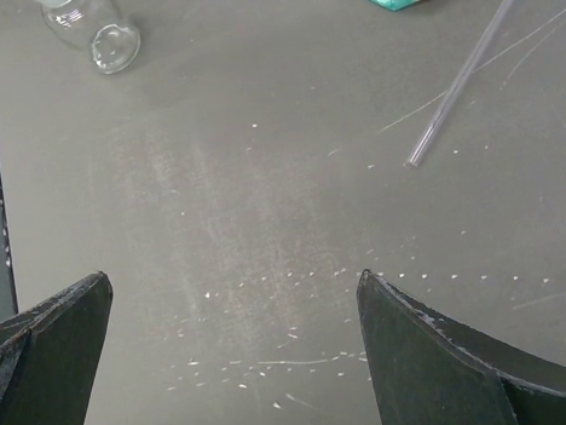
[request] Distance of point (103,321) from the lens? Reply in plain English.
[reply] About 0.138 m.
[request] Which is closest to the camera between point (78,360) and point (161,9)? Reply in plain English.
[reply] point (78,360)
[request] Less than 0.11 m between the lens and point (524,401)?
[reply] Yep.
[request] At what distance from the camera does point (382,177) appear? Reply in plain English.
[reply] 0.285 m.
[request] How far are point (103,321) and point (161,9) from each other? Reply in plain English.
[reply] Just about 0.275 m.
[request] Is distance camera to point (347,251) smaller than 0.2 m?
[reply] Nope.
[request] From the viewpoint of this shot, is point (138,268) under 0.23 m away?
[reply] Nope.
